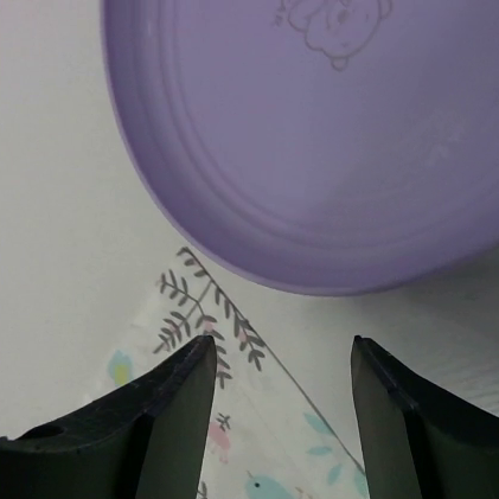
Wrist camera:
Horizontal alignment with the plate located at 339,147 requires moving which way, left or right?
right
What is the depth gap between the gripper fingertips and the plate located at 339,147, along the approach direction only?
2.8 inches
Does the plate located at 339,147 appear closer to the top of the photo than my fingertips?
yes
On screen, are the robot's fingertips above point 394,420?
yes
